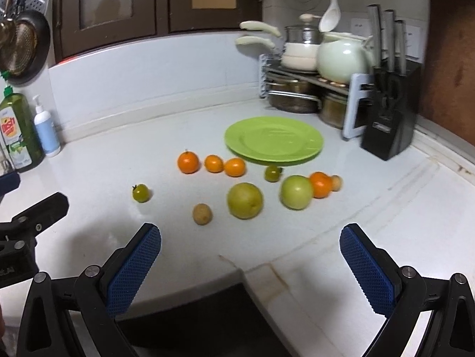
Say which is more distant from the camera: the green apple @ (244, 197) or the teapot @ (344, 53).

teapot

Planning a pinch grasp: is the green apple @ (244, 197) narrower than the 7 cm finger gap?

yep

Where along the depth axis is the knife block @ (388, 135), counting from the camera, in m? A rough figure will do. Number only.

0.41

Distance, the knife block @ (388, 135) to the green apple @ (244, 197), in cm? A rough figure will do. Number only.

35

